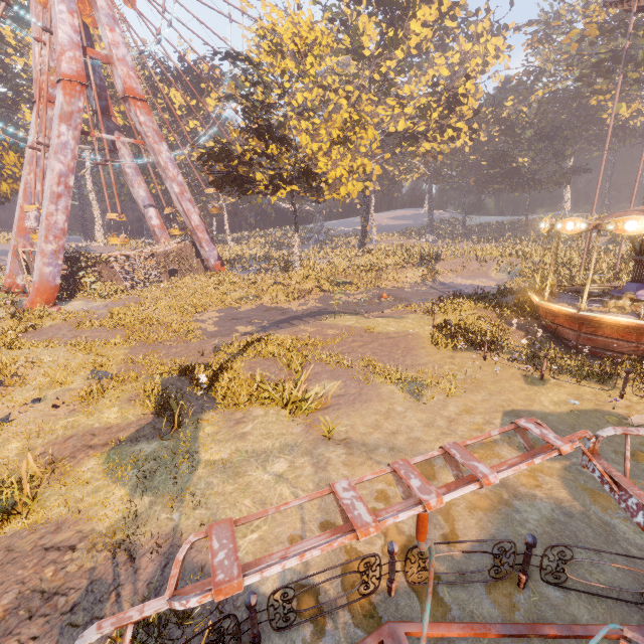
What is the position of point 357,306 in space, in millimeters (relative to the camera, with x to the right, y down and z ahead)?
(2543, -1110, 22922)

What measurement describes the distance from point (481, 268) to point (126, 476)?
34176mm

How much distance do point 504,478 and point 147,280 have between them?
31872 mm

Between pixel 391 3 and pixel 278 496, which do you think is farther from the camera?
pixel 391 3

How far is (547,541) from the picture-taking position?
554 centimetres

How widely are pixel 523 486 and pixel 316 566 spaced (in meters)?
4.52

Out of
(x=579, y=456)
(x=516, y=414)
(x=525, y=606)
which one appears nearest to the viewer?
(x=525, y=606)

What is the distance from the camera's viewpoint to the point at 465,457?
151 cm

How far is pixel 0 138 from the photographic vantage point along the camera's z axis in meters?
30.0

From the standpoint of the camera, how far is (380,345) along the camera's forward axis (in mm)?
14141

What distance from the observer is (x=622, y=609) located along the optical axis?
455 centimetres

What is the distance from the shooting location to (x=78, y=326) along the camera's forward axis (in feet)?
57.4

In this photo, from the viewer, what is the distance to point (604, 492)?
646 cm

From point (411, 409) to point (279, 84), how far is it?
87.0 feet

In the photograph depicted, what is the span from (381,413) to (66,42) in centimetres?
3213

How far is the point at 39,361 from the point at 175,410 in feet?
26.9

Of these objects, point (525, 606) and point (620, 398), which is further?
point (620, 398)

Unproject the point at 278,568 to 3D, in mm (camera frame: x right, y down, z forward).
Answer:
(-145, 818, 1070)

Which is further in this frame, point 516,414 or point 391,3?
point 391,3

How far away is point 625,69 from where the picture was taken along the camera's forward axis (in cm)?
3678

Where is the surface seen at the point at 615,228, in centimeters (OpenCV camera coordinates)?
(1095, -347, 1202)

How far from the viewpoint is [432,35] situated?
122ft

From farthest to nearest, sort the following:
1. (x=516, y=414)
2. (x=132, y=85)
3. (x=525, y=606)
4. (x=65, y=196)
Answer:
1. (x=132, y=85)
2. (x=65, y=196)
3. (x=516, y=414)
4. (x=525, y=606)
